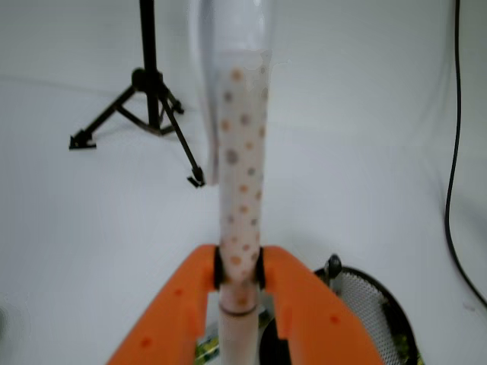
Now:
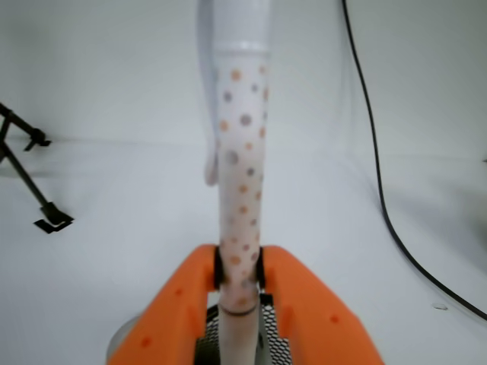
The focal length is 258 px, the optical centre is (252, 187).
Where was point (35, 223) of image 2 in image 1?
[187, 179]
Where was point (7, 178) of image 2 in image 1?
[161, 140]
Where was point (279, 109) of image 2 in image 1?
[369, 103]
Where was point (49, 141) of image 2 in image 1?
[183, 111]
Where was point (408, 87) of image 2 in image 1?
out of view
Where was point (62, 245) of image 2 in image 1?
[204, 197]
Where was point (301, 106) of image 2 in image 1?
[392, 102]
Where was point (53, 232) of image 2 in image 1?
[198, 187]
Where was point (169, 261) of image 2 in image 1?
[269, 222]
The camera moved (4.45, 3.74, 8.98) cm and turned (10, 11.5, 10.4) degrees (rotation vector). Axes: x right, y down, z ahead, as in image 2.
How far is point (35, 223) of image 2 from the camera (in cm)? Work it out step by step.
In image 1: (187, 179)
Lens distortion: small
Corrected for the turn = (187, 179) rotated by (-10, -11.5, -10.4) degrees = (131, 243)
Disparity in x = 131 - 35 = 96 px
Pixels from centre = 131 - 252 = -121 px
Depth = (focal length × move right - pixels from centre × move ahead) / disparity = (258 × 4.45 - (-121) × 8.98) / 96 = (1148.1 - (-1086.58)) / 96 = 2234.68 / 96 = 23.3 cm
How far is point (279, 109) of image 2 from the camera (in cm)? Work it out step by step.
In image 1: (369, 103)
Lens distortion: small
Corrected for the turn = (369, 103) rotated by (-10, -11.5, -10.4) degrees = (297, 141)
Disparity in y = 141 - 109 = 32 px
Pixels from centre = 141 - 187 = -46 px
Depth = (focal length × move down - pixels from centre × move ahead) / disparity = (258 × 3.74 - (-46) × 8.98) / 32 = (964.92 - (-413.08)) / 32 = 1378 / 32 = 43.1 cm
